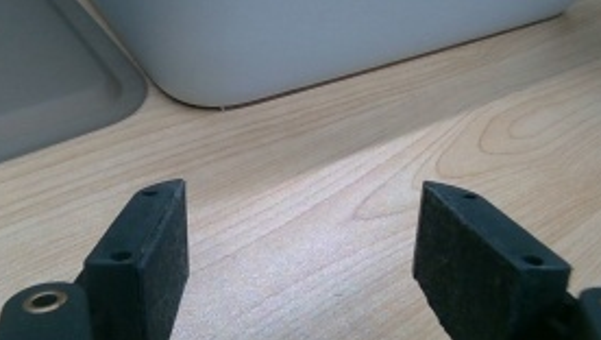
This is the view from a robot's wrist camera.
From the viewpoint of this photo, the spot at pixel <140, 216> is 8.1 cm away.
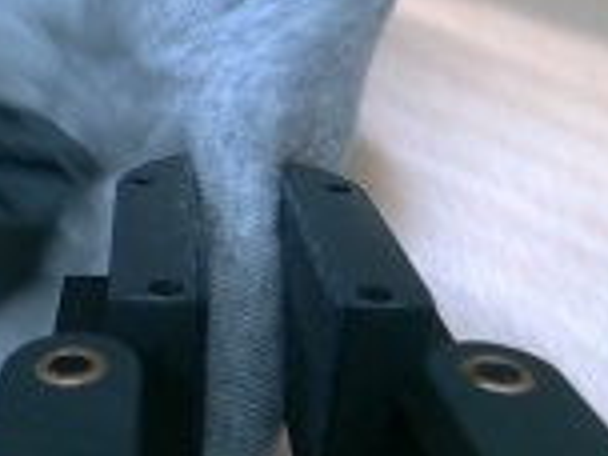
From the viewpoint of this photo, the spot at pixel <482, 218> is 13.6 cm away.
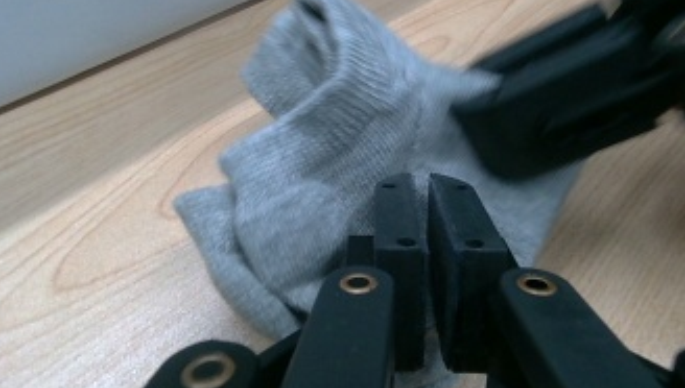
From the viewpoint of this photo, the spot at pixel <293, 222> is 8.2 cm away.
